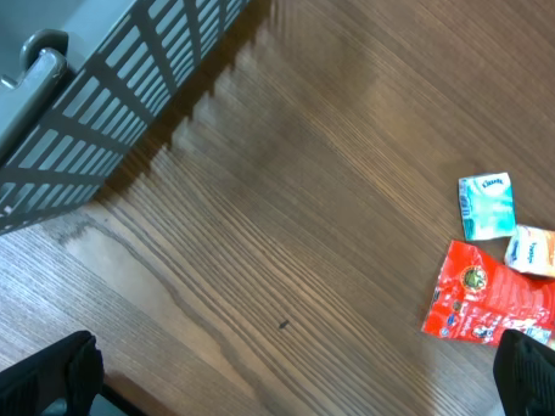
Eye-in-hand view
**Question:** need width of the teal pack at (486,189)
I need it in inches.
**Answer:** 2.2 in

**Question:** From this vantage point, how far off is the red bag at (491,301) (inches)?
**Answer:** 18.0 in

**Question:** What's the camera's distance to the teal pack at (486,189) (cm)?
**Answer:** 43.8 cm

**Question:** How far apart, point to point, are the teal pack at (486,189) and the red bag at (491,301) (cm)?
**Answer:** 13.2 cm

